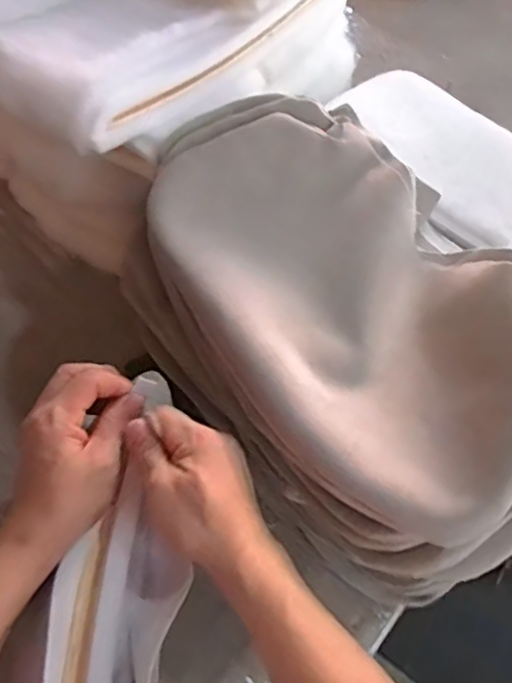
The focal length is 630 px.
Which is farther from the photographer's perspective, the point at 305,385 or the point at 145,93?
the point at 145,93

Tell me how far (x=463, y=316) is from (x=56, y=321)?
52.9cm

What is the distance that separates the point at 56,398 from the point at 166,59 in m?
0.375

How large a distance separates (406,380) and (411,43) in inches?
28.99

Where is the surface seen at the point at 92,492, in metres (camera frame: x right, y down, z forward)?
(-0.116, 0.107, 0.480)

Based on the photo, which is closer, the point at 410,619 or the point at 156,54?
the point at 156,54

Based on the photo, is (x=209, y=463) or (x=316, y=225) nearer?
(x=209, y=463)

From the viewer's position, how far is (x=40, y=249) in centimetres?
86.6

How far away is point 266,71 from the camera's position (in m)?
0.746

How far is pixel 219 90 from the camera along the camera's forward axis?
27.33 inches

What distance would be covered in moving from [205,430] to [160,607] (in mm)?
130

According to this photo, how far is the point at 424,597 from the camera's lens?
63.0 centimetres

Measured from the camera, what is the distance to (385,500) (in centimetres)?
46.8

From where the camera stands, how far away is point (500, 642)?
1313 millimetres

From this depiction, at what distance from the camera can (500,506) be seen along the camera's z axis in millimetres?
450

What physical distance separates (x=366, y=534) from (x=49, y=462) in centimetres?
24.6

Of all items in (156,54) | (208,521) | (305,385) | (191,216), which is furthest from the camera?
(156,54)

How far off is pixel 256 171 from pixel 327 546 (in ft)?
1.249

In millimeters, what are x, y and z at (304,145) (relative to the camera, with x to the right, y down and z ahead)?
(51, -202, 628)

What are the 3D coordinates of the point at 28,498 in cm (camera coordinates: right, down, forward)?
(-15.7, 10.7, 46.8)

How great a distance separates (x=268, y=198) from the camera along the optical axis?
60.7 cm

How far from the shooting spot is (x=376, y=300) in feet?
1.933

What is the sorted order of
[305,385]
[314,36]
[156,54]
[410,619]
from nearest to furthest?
1. [305,385]
2. [156,54]
3. [314,36]
4. [410,619]
